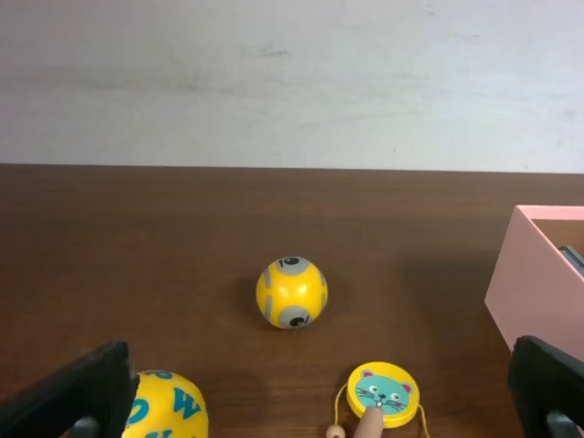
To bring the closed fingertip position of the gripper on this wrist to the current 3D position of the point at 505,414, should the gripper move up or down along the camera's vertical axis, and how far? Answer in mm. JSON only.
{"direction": "down", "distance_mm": 100}

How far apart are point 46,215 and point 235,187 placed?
229 mm

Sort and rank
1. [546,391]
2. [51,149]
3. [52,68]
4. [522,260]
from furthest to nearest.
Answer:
[51,149]
[52,68]
[522,260]
[546,391]

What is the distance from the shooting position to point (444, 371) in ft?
0.949

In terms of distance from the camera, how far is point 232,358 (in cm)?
30.6

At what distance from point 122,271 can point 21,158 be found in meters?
0.365

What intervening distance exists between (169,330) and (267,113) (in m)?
0.358

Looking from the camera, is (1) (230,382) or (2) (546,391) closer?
(2) (546,391)

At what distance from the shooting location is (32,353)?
1.038 feet

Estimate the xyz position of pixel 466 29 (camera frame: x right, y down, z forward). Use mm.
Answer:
(238, -259, 518)

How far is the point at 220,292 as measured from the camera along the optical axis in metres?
0.373

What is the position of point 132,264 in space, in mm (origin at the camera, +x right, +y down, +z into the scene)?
(-160, 46, 413)

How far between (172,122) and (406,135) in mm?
352

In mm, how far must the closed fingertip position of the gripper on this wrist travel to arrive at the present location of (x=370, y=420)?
179

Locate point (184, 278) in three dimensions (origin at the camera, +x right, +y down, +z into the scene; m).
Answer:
(-0.103, 0.057, 0.392)

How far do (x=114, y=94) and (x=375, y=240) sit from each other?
1.387 ft

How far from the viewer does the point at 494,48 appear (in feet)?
1.728

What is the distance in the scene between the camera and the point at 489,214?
0.492 meters

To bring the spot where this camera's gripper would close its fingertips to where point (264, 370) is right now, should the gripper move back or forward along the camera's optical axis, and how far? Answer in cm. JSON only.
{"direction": "forward", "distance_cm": 20.1}

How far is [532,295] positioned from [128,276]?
1.164 ft

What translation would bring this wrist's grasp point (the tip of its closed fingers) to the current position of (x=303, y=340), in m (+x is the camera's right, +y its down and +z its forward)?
(0.003, 0.064, 0.225)

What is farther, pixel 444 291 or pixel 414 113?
pixel 414 113

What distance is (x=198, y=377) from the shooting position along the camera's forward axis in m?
0.292

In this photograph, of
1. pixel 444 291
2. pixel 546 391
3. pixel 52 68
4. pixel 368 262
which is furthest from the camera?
pixel 52 68

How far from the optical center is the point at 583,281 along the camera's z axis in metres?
0.220

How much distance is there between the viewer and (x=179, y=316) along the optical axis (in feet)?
1.140

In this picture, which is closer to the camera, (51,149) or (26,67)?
(26,67)
